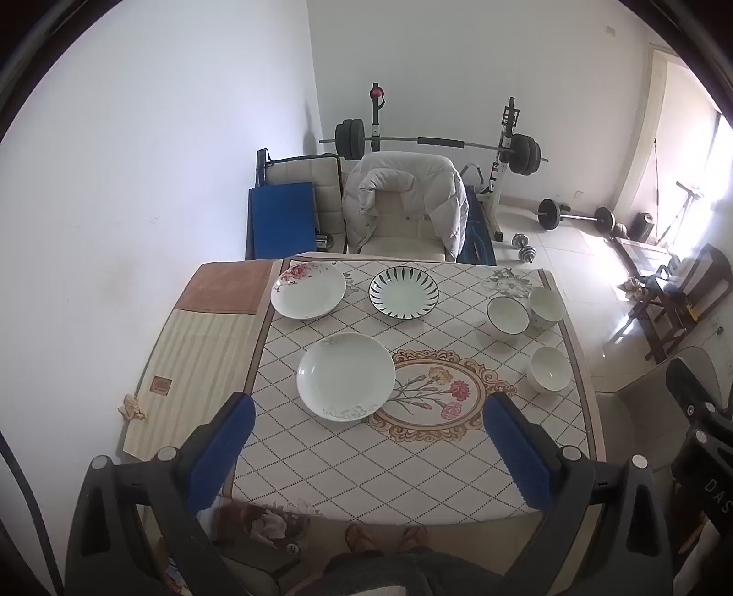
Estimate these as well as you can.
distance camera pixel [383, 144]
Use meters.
Around 1.930 meters.
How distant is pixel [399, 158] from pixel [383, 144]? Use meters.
Roughly 1.044 meters in a straight line.
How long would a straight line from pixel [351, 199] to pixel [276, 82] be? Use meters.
The distance is about 0.883 meters.
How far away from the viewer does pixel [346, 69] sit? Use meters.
Approximately 1.594 meters.
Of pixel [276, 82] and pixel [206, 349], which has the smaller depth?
Closer: pixel [206, 349]
